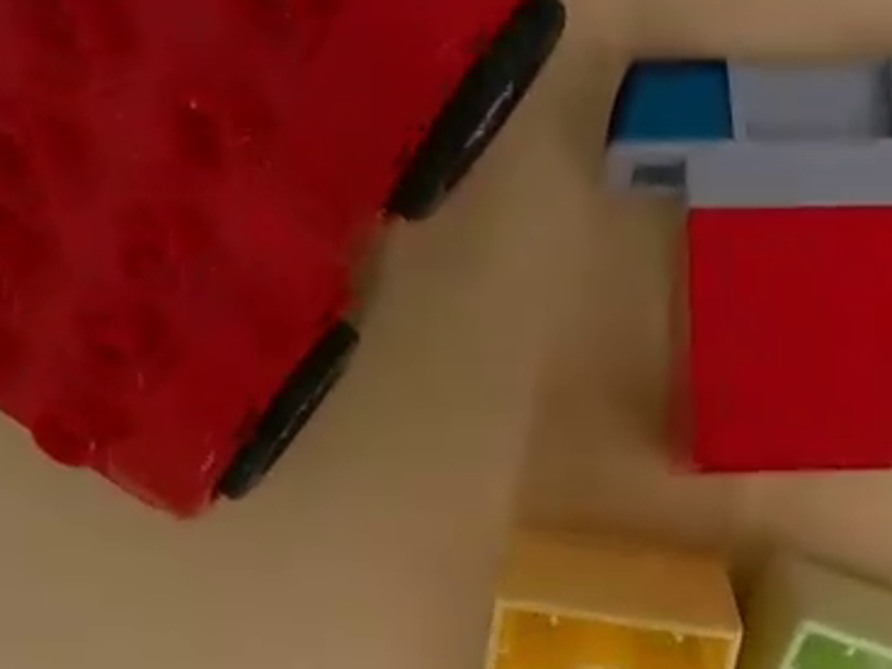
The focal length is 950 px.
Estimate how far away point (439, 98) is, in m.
0.092
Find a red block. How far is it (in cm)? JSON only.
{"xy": [832, 316], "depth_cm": 10.9}
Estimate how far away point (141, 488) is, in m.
0.117
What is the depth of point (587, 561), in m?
0.137
